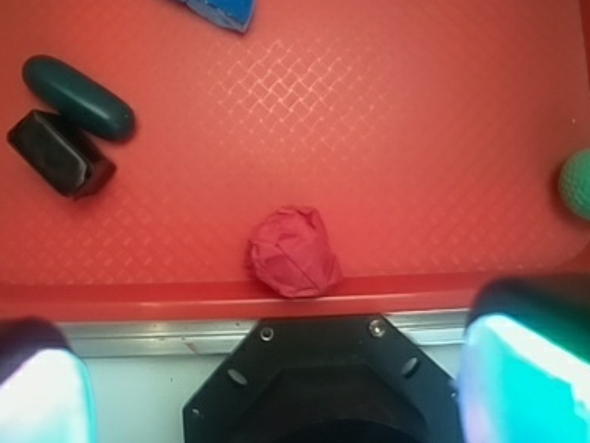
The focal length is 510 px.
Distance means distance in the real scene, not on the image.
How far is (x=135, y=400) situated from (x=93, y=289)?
0.226 ft

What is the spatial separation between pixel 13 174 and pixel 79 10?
0.345ft

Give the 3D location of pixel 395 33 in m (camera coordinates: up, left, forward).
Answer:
(0.112, -0.060, 0.299)

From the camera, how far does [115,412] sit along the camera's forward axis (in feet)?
0.98

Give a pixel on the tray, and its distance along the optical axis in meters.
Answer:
[432, 25], 0.300 meters

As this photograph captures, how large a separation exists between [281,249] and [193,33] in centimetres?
13.9

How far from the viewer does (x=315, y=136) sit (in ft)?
0.97

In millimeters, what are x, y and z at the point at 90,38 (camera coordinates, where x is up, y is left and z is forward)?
(108, 121, 290)

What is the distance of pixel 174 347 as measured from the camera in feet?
0.98

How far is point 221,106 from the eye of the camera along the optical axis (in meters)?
0.29

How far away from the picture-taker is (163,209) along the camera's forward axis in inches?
11.54

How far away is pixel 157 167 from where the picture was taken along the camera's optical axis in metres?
0.29

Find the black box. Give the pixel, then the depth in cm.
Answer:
(61, 151), 25.2 cm

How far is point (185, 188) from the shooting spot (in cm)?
29.4

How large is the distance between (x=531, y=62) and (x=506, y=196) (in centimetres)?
8.4

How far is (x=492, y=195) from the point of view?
0.30 m
